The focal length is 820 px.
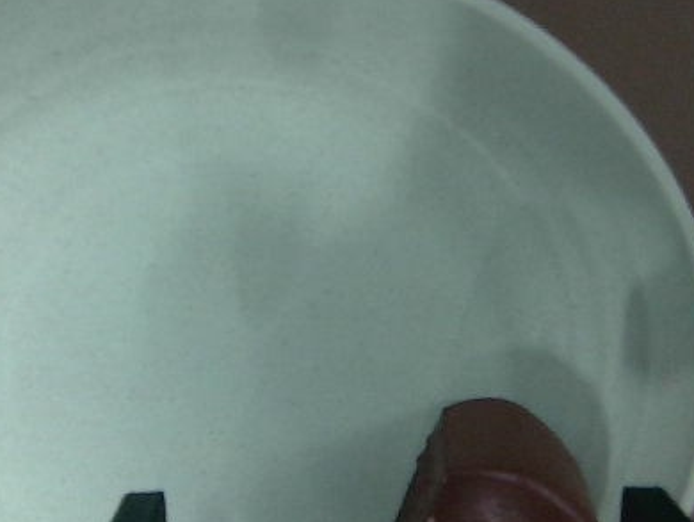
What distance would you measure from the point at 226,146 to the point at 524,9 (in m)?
0.066

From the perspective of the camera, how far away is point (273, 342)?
0.612 feet

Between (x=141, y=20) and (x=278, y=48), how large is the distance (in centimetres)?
2.6

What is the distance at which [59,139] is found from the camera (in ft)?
0.539

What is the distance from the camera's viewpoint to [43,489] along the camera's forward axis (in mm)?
198

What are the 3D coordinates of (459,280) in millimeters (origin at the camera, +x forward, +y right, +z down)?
(182, 25, 4)

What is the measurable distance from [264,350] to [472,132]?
0.067m

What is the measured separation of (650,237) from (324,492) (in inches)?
3.86

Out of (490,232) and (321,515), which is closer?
(490,232)

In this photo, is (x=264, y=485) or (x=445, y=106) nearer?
(x=445, y=106)

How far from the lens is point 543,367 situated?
19.0cm

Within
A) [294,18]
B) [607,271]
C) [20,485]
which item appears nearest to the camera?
[294,18]

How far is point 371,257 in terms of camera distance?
179 millimetres

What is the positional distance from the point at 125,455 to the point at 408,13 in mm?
121

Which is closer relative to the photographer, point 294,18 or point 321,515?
point 294,18

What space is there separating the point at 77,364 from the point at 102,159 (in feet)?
0.161

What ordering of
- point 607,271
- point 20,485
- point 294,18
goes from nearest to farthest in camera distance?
point 294,18 → point 607,271 → point 20,485

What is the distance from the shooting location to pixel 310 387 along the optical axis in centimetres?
19.2

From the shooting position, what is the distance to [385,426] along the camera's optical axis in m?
0.197

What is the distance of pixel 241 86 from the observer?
0.531 feet

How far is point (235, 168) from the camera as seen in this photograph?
0.170 meters

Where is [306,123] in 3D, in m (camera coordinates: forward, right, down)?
(0.166, -0.008, -0.028)

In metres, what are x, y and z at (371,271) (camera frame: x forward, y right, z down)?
(0.181, 0.005, 0.002)
